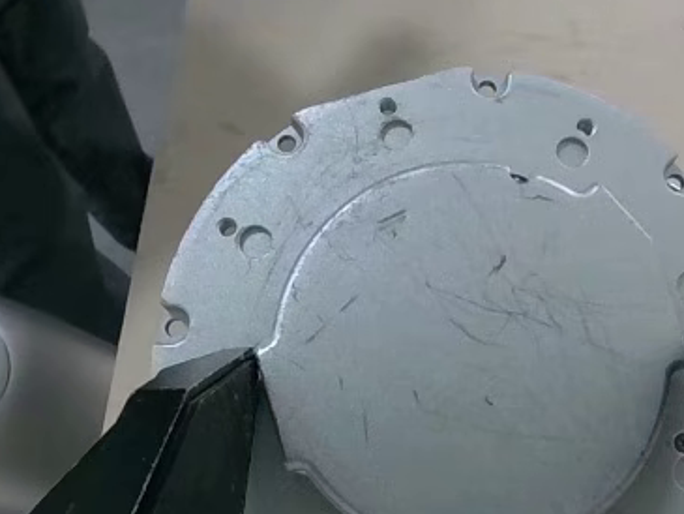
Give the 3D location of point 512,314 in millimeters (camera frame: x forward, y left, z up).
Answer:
(97, -23, -8)

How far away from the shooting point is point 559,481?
0.303ft

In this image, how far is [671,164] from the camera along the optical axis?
0.344 feet

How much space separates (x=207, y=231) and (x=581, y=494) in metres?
0.062

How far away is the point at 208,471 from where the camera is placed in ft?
0.261

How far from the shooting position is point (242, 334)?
0.101 meters

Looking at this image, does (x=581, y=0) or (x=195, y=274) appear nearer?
(x=195, y=274)

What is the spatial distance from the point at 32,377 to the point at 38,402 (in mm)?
11

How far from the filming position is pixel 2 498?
1.000 feet

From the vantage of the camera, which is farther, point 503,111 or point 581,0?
point 581,0

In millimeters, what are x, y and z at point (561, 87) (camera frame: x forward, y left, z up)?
(107, -32, 25)

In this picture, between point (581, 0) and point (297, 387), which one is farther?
point (581, 0)

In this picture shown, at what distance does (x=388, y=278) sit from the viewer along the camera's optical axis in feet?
0.325

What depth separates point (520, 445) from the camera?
93 millimetres

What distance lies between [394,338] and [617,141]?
43mm

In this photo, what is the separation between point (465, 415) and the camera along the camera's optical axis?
9.4 cm

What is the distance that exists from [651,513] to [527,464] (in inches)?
0.71

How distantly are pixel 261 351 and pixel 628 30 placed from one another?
157mm

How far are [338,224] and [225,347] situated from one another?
2.2cm

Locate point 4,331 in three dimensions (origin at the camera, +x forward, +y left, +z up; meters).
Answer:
(0.327, 0.145, -0.032)

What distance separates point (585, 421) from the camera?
3.69 inches
